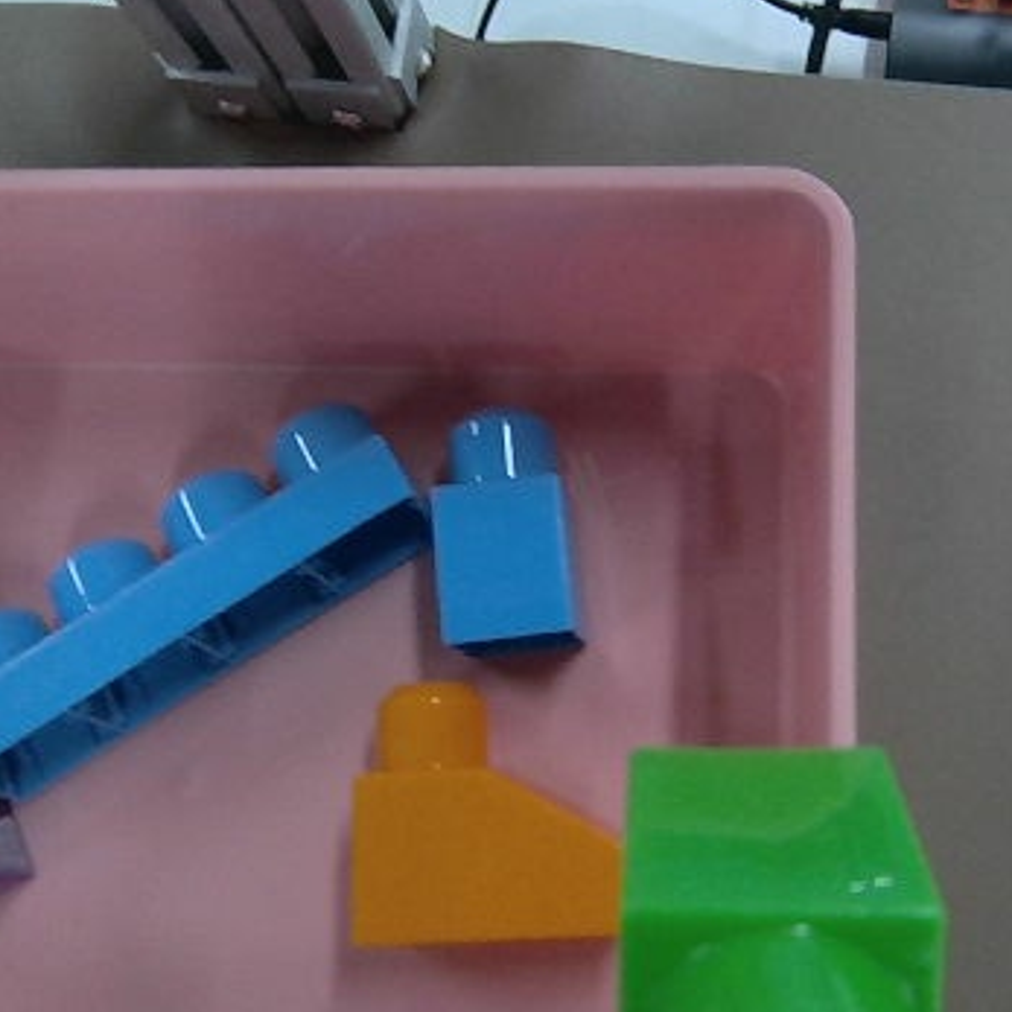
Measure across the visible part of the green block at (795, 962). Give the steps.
Actual span ≈ 3.2 cm
Endpoints: (622, 962), (943, 962)
Span in pixels = 943 − 622 = 321 px
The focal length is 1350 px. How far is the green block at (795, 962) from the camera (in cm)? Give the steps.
Depth = focal length × actual span ÷ span in pixels = 1350 × 3.2 ÷ 321 = 13.5 cm
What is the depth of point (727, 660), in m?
0.341
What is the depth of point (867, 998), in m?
0.128
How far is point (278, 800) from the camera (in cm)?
34.1
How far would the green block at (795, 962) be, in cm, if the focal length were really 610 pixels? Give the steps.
Depth = focal length × actual span ÷ span in pixels = 610 × 3.2 ÷ 321 = 6.1 cm
